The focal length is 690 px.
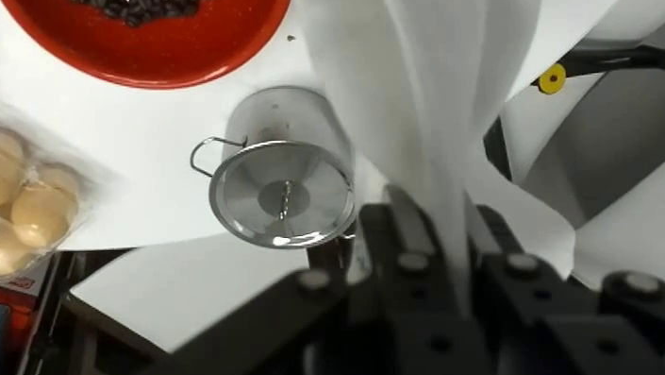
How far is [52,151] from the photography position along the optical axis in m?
0.511

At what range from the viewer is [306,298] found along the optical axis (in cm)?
11.5

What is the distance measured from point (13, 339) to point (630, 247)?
118.5 centimetres

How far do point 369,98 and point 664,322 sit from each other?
76 millimetres

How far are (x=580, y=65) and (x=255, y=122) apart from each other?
1.945 ft

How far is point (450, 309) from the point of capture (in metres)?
0.114

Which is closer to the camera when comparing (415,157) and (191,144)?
(415,157)

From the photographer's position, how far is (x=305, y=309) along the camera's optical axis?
112 millimetres

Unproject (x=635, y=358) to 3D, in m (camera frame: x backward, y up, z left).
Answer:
(-0.100, -0.024, -0.042)

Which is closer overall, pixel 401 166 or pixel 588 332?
pixel 588 332

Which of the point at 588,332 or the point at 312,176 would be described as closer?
the point at 588,332

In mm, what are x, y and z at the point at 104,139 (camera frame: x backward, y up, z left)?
(-503, 36, 169)

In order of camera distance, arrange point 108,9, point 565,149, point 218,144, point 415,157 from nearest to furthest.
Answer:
point 415,157
point 108,9
point 218,144
point 565,149

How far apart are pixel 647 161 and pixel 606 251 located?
0.136 metres

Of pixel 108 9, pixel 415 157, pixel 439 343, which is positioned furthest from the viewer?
pixel 108 9

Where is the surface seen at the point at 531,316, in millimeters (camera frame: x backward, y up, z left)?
(-116, -21, -32)

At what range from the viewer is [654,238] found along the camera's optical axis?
91.3cm

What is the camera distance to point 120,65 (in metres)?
0.403

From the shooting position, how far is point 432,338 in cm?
10.1

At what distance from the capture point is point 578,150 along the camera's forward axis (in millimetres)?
1054

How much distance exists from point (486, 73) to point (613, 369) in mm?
82

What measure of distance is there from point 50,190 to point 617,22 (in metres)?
0.714

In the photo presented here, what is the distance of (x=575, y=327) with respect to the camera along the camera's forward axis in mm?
107
